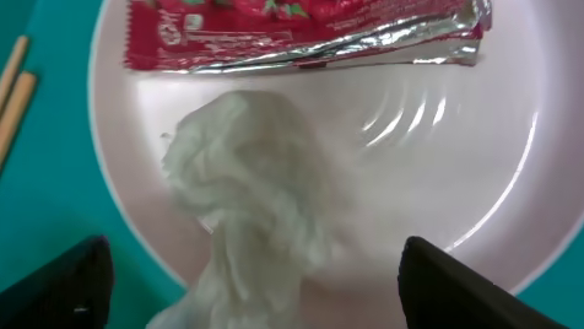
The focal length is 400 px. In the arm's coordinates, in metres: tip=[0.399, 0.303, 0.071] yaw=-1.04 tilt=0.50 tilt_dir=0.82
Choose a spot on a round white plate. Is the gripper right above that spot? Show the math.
Round white plate: at (471, 150)
Going straight down, the gripper lands at: (274, 217)
Gap right in the image ≈ 0.070 m
Gap up in the image ≈ 0.024 m
Image right, in the arm's axes = (cos(yaw), sin(yaw)) = (cos(-1.04), sin(-1.04)) = (0.506, -0.862)
Image up, in the arm's axes = (-sin(yaw), cos(yaw)) = (0.862, 0.506)
Move = gap right × image right + gap up × image up = 0.070 × (0.506, -0.862) + 0.024 × (0.862, 0.506) = (0.056, -0.048) m
New position = tip + move = (0.399, 0.303) + (0.056, -0.048) = (0.455, 0.255) m
Length of the move = √(0.056² + (-0.048)²) = 0.074 m
Lined up (within 0.02 m)? 0.074 ≥ 0.02, so no
